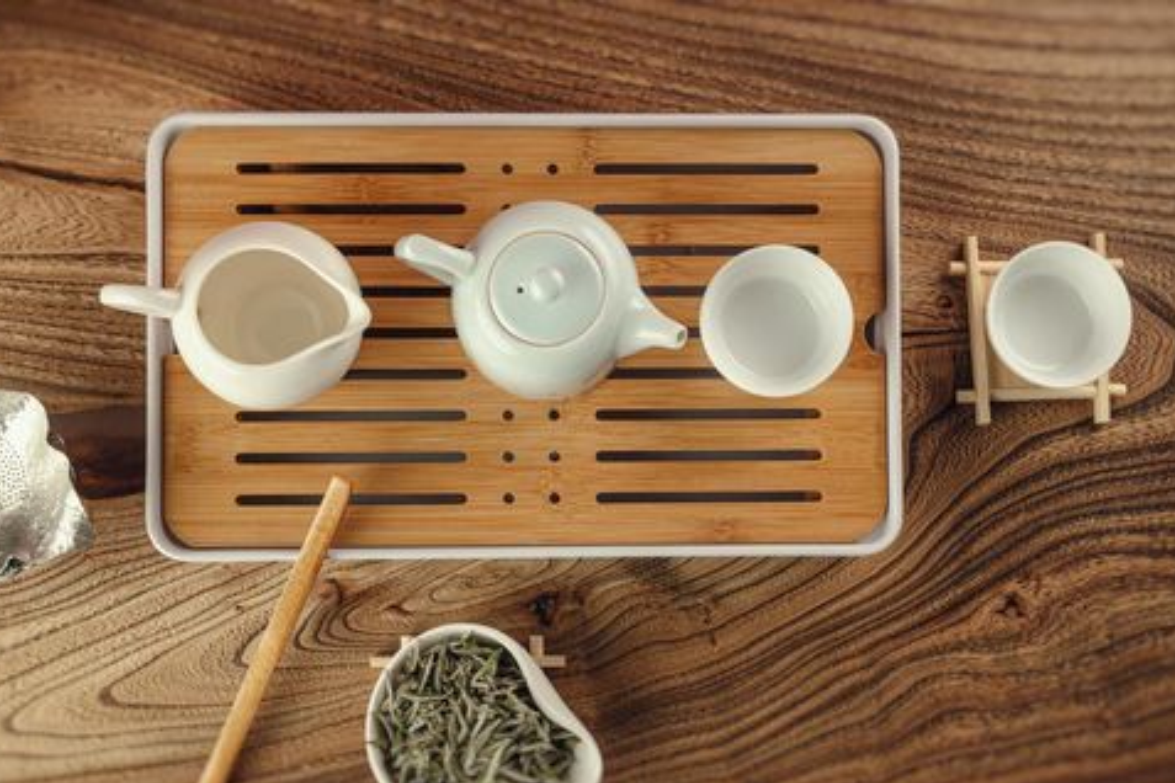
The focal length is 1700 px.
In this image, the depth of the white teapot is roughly 0.745 meters.
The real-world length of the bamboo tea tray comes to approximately 0.363 meters.
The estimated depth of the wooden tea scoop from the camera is 0.836 meters.
